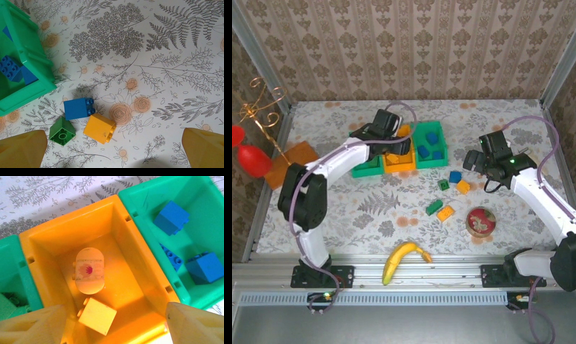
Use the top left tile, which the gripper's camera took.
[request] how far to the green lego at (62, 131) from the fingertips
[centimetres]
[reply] 17.2 cm in a straight line.
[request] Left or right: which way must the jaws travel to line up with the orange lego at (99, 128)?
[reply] Pretty sure it's left.
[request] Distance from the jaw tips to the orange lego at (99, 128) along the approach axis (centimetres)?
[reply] Looks like 9.2 cm.
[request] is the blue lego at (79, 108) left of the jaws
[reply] yes
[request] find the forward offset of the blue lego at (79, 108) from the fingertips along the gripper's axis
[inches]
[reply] The blue lego at (79, 108): 4.5 in.
